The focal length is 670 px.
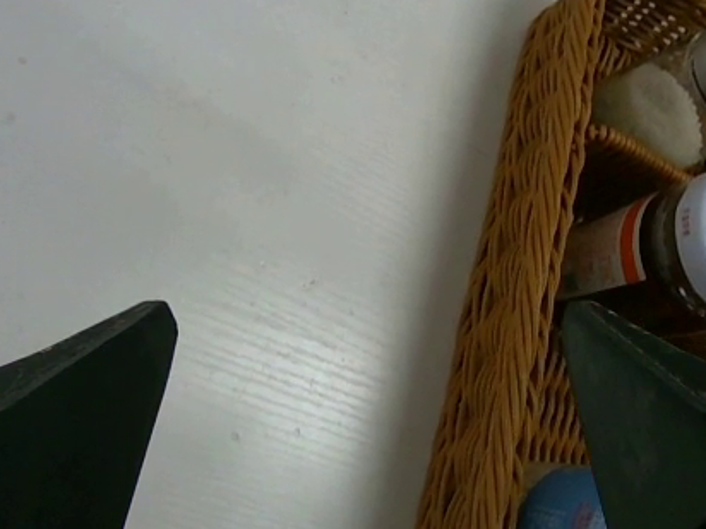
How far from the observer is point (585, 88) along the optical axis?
285 millimetres

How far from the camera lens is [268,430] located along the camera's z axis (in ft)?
0.856

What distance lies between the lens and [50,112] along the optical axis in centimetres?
25.6

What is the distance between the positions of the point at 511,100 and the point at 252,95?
0.138m

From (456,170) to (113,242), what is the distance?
0.527ft

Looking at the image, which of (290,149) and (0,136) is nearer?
(0,136)

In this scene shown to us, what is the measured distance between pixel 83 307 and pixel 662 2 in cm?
32.2

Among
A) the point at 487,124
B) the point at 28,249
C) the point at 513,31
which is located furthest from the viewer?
the point at 513,31

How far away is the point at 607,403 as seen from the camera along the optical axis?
0.392 feet

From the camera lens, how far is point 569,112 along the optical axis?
278mm

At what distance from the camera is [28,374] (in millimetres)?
104

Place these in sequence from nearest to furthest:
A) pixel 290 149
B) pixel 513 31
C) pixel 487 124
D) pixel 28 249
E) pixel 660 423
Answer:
pixel 660 423 → pixel 28 249 → pixel 290 149 → pixel 487 124 → pixel 513 31

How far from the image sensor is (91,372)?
0.116 metres

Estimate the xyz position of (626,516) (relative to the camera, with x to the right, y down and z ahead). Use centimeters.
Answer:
(4.6, 4.2, 11.1)

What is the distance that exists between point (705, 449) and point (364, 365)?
0.205m

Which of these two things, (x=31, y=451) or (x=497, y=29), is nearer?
(x=31, y=451)

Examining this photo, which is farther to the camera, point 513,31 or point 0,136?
point 513,31

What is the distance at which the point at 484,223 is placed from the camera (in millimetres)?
322

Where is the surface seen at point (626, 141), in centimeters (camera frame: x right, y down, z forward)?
(12.0, -5.4, 28.6)

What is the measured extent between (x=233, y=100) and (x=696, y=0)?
0.248m

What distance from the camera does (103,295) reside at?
0.817 ft

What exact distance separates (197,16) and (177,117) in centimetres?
5.0

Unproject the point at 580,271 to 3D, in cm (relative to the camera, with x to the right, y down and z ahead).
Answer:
(10.0, 0.3, 28.9)
